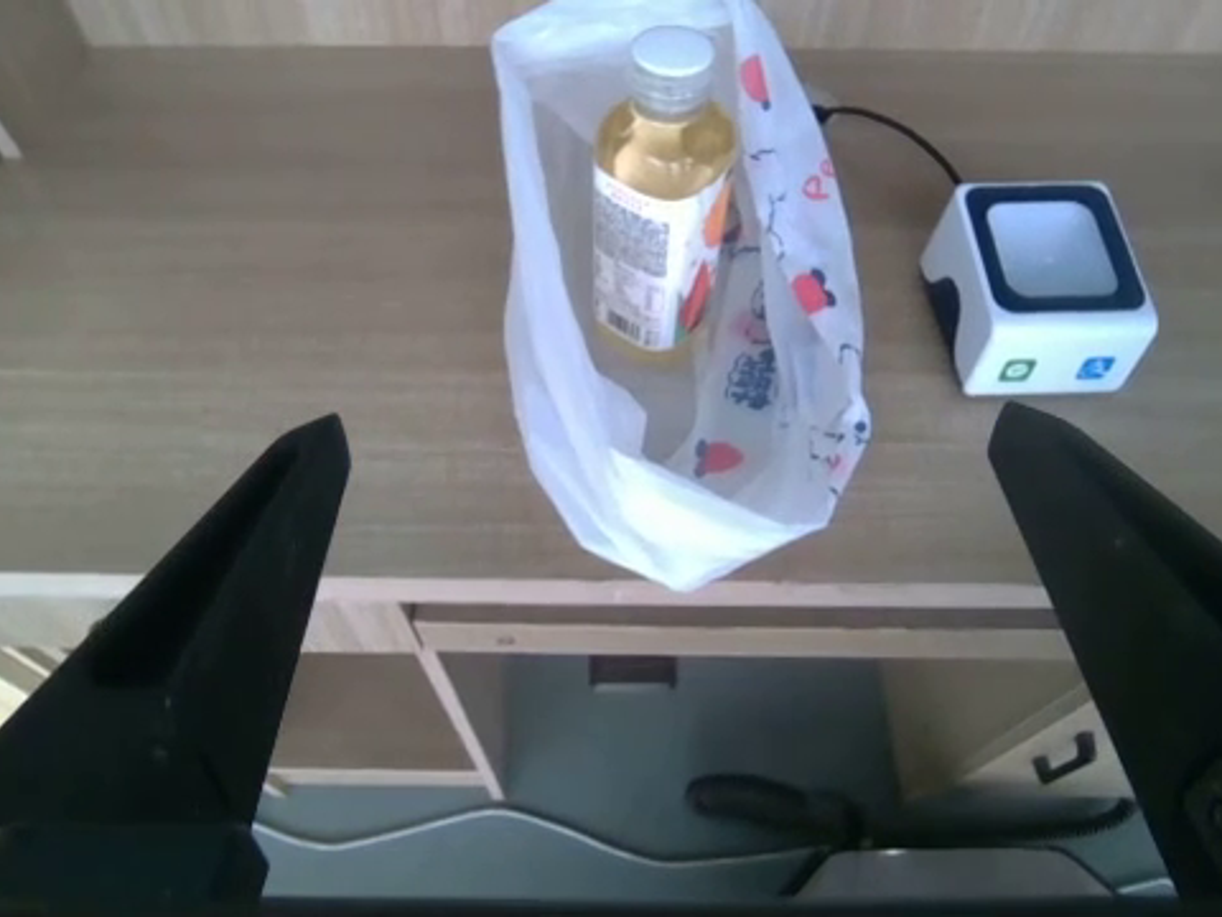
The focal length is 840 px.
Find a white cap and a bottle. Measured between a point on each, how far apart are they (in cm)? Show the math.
White cap: at (670, 80), depth ≈ 36.0 cm
Bottle: at (665, 151), depth ≈ 38.4 cm
Difference in the image plane ≈ 2.2 cm
Depth difference = 38.4 - 36.0 = 2.4 cm
Total distance = √(difference in the image plane² + depth difference²) = √(2.2² + 2.4²) = 3.3 cm
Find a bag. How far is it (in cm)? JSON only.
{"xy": [681, 518], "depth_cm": 34.5}
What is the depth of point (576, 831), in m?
1.02
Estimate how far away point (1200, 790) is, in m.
0.09
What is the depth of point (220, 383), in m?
0.49
